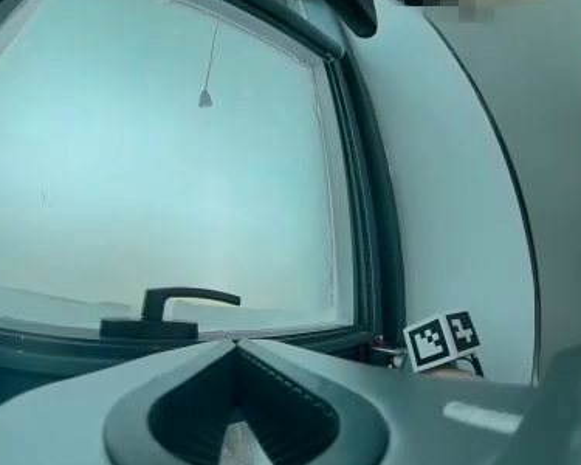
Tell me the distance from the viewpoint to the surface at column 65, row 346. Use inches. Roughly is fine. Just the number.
6
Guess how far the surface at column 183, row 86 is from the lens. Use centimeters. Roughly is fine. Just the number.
36
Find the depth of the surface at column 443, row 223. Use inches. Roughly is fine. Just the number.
19
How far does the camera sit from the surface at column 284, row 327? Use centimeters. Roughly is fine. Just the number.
41
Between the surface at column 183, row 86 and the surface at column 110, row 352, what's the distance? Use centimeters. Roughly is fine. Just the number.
44
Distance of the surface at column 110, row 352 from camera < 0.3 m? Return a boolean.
true
